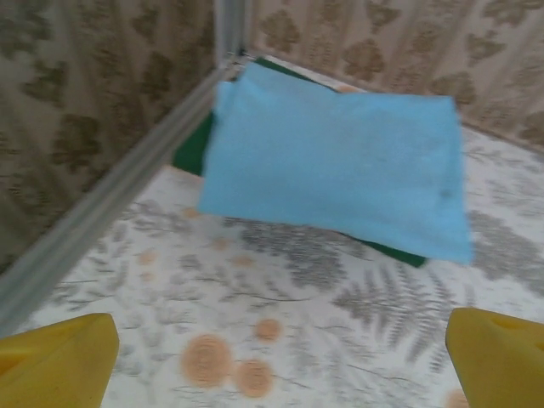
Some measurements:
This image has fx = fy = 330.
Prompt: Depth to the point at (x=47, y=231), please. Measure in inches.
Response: 14.0

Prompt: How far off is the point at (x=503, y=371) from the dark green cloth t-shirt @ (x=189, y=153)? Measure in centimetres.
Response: 31.2

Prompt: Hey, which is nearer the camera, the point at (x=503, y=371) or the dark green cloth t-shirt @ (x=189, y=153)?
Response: point at (x=503, y=371)

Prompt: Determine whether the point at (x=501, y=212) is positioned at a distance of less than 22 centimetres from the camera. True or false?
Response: False.

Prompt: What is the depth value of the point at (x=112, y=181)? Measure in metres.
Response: 0.354

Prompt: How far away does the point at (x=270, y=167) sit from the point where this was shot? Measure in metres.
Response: 0.307

